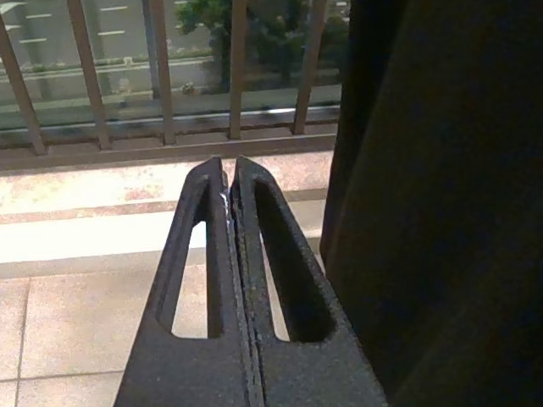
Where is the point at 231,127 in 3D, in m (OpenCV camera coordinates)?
(-0.076, -0.146, 1.062)

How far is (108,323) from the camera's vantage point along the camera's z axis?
114.8cm

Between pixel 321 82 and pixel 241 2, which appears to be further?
pixel 321 82

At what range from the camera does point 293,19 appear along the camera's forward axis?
36.65 inches

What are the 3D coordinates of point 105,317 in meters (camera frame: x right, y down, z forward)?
(-0.353, 0.245, 1.155)

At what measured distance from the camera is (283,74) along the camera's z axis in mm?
1026

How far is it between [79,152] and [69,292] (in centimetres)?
34.5

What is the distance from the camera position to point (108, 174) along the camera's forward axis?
1.045m

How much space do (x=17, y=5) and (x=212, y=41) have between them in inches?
12.42

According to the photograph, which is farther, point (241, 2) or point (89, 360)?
point (89, 360)

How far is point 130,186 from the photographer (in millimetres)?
1037

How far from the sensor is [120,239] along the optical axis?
3.776ft

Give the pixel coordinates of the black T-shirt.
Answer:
(524,183)

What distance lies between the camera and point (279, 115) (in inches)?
43.03

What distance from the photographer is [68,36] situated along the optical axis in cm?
85.6

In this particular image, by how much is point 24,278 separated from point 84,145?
378mm

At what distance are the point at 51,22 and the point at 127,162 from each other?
0.308 meters
